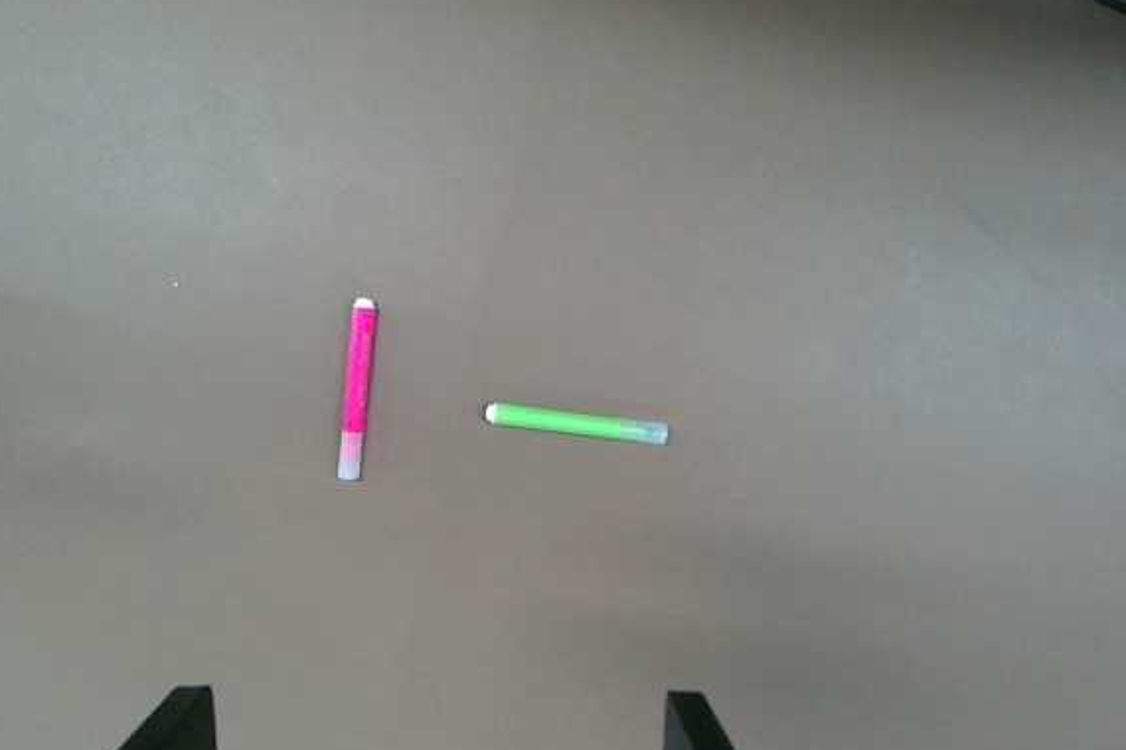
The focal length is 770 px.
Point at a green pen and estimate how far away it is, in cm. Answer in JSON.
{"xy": [575, 425], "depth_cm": 56.5}
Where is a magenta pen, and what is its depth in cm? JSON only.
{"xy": [358, 389], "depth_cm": 55.8}
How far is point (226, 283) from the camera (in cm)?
55.6
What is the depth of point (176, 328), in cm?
56.1
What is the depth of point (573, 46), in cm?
53.0
